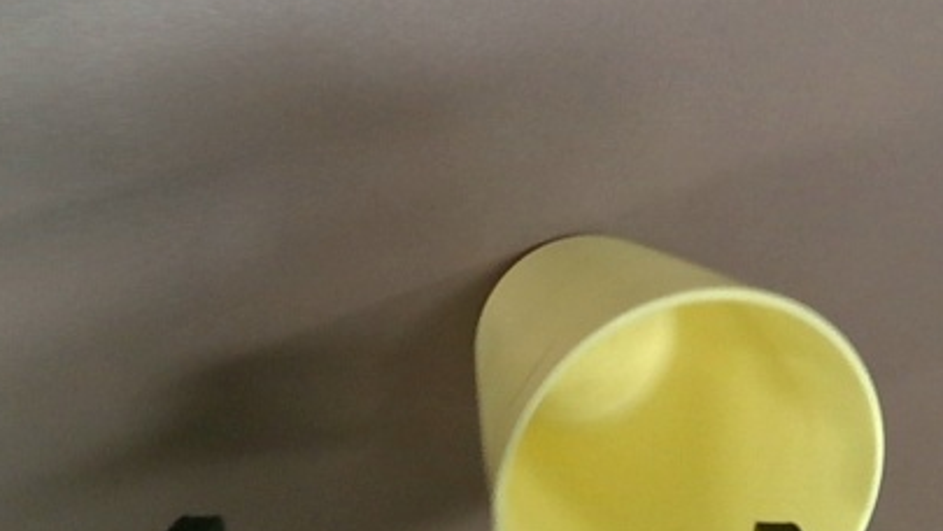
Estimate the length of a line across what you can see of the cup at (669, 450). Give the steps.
Actual size: about 7.7 cm
Edges: (486, 466), (881, 433)
Size in pixels = sqrt((881 - 486)^2 + (466 - 433)^2) = 396 px
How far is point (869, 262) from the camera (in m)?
0.263
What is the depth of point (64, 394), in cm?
21.5
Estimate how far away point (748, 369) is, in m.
0.217
